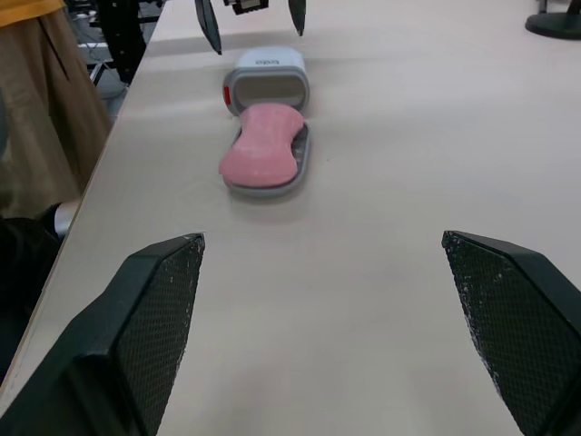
depth check: pixel (174,304) beyond pixel (66,344)? True or false?
=> true
nearer the camera? pixel (44,64) or pixel (551,346)
=> pixel (551,346)
What distance separates pixel (152,390) from the camera?
=> 6.7cm
Please give distance of pixel (551,346) from pixel (152,390).
=> 7.4cm
Find the distance between pixel (207,168) and the camera.
=> 26.4cm
How far into the scene is pixel (192,203), counting from the camera?
=> 23.8cm
Straight-line distance, pixel (174,304) to pixel (207,168)?
=> 19.7cm
Could you tell me how far apart pixel (44,64) and pixel (192,203) really are?
=> 75.9cm
